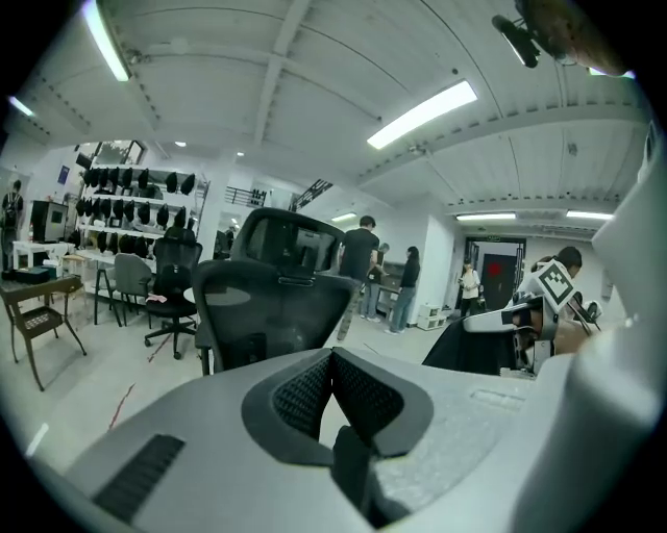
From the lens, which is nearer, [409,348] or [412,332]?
[409,348]

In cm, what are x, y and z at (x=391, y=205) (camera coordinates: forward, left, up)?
(360.7, -143.8, 152.7)

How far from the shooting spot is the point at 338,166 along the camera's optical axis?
2734 millimetres

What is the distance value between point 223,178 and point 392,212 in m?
3.642

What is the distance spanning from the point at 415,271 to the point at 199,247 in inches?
126.85

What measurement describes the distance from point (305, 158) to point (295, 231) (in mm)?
2930

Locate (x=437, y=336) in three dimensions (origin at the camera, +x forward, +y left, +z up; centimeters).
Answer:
(260.1, -203.3, -136.2)

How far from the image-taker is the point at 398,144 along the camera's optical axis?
5.995 ft

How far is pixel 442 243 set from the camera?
3.247 m

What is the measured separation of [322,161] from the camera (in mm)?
2669

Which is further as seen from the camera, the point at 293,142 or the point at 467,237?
the point at 467,237

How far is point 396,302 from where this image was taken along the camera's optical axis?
274.6 centimetres

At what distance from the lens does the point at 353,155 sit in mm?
2333

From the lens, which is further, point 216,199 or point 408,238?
point 408,238

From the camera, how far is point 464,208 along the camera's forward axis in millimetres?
2836

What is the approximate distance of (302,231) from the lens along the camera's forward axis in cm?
38.7

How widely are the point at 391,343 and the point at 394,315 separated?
59.8 cm

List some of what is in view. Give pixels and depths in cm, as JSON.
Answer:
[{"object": "chair", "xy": [274, 305], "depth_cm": 45.0}]
